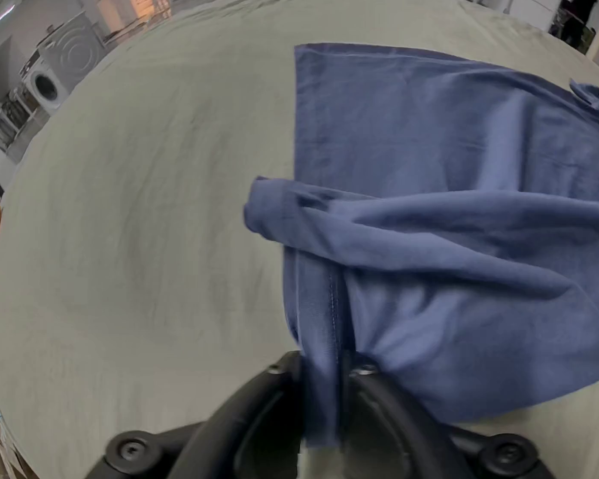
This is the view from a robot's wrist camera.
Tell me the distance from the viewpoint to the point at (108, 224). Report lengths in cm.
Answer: 16.0 cm, roughly.
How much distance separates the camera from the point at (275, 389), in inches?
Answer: 3.0 in from the camera.
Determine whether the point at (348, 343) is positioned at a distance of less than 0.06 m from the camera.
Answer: nope
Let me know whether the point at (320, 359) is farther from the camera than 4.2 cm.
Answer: yep
